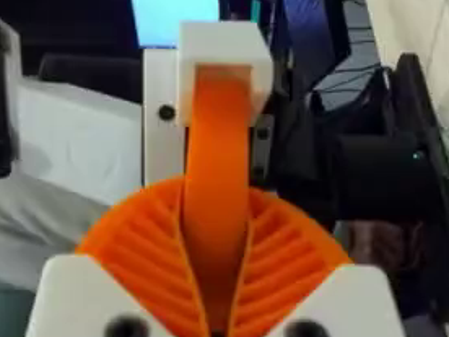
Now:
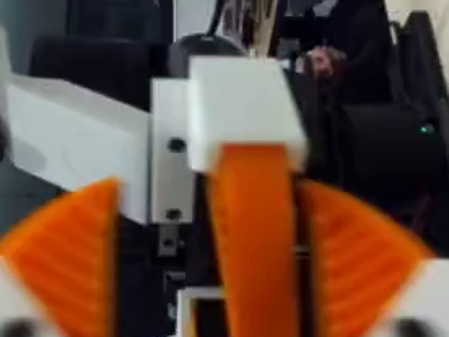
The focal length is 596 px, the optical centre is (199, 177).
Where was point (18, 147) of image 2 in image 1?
[25, 151]
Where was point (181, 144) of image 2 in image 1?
[171, 111]
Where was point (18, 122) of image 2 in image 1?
[26, 124]
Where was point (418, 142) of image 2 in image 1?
[409, 166]
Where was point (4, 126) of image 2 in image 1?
[13, 129]
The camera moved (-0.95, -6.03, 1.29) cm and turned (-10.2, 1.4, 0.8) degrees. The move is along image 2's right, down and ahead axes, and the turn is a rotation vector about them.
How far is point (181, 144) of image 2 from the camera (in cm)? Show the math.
Same point in image 1: (171, 111)
Lens distortion: small
With the camera's turn undone = (171, 111) rotated by (10.2, -1.4, -0.8) degrees = (153, 1)
Disparity in y = 1 − 144 = -143 px
Pixels from centre = 1 − 177 = -176 px
Depth = (focal length × move down − pixels from centre × move ahead) / disparity = (596 × (-6.03) − (-176) × 1.29) / (-143) = (-3593.88 − (-227.04)) / (-143) = -3366.84 / (-143) = 23.5 cm
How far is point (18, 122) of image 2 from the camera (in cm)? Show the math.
Same point in image 1: (26, 124)
Lens distortion: small
With the camera's turn undone = (26, 124) rotated by (10.2, -1.4, -0.8) degrees = (3, 16)
Disparity in y = 16 − 122 = -106 px
Pixels from centre = 16 − 177 = -161 px
Depth = (focal length × move down − pixels from centre × move ahead) / disparity = (596 × (-6.03) − (-161) × 1.29) / (-106) = (-3593.88 − (-207.69)) / (-106) = -3386.19 / (-106) = 31.9 cm
